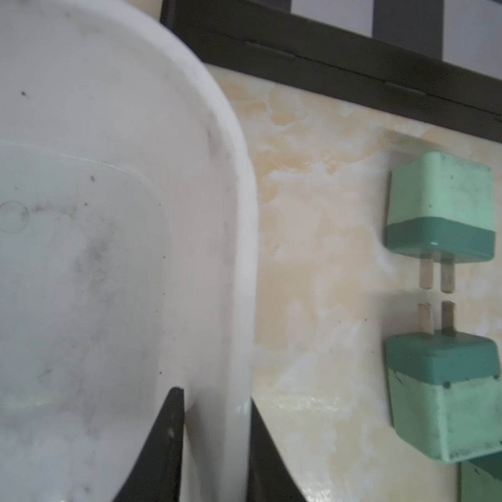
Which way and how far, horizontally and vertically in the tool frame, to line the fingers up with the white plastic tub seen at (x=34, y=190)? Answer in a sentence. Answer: To center the white plastic tub seen at (x=34, y=190) on the tool axis, the gripper moves 73 millimetres left and 55 millimetres up.
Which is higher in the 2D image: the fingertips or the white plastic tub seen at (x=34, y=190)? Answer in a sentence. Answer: The white plastic tub seen at (x=34, y=190) is higher in the 2D image.
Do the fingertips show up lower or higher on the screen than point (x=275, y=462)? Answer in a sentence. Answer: The fingertips are higher in the frame.
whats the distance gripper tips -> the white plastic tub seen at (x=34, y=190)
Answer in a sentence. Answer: The separation between the fingertips and the white plastic tub seen at (x=34, y=190) measures 104 millimetres.
